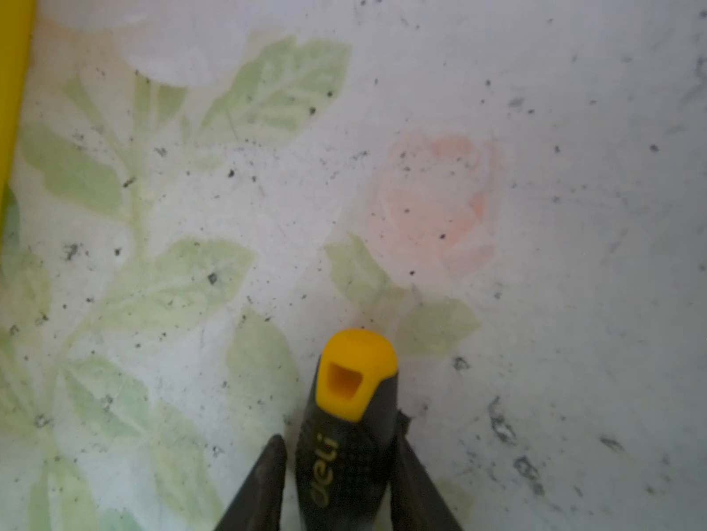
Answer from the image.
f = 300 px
Input: ok so the screwdriver located at <347, 441> and the surface at <538, 289>, which one is further away from the camera in this shot
Use a full sentence.
Output: From the camera's viewpoint, the farther of the screwdriver located at <347, 441> and the surface at <538, 289> is the surface at <538, 289>.
Input: The surface at <627, 217> and the screwdriver located at <347, 441>: distance? No need to be exact. Use a full sentence.
Output: From the surface at <627, 217> to the screwdriver located at <347, 441> it is 10 cm.
Input: How far into the scene is the surface at <627, 217>, counting from the camera? No need to be exact. Use a full sentence.
Output: The distance between the lens and the surface at <627, 217> is 9 cm.
Input: How far away from the viewer does the surface at <152, 153> sit? No need to be exact. Use a full sentence.
Output: The camera is separated from the surface at <152, 153> by 10 cm.
Input: Camera-to-surface at <432, 425> range? No need to be exact. Use a full sentence.
Output: From where the picture was taken, the surface at <432, 425> is about 9 cm away.
Input: Guess how far the surface at <347, 190> is from the lens. No need to be exact. Use a full sentence.
Output: The surface at <347, 190> sits 10 cm from the camera.
